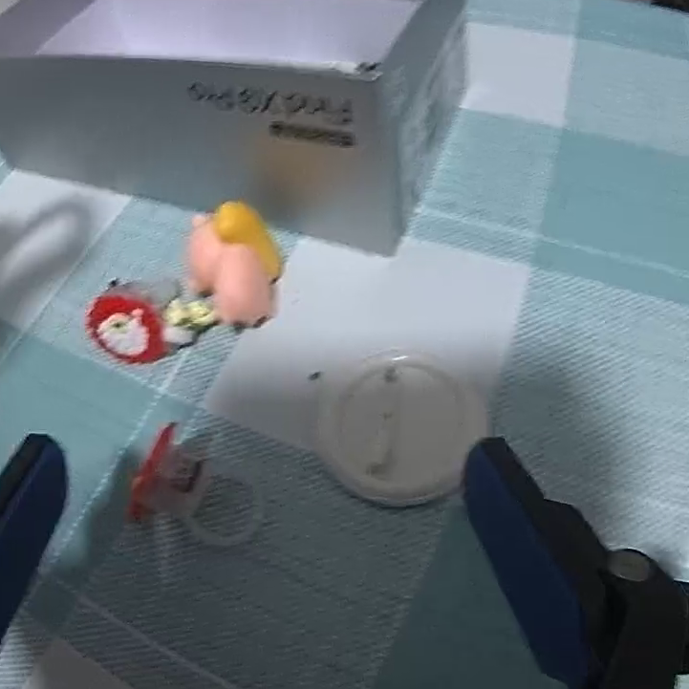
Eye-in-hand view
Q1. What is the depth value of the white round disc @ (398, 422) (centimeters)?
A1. ~13.6 cm

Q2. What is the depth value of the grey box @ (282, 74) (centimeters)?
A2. ~13.6 cm

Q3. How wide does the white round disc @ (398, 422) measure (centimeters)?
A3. ~4.1 cm

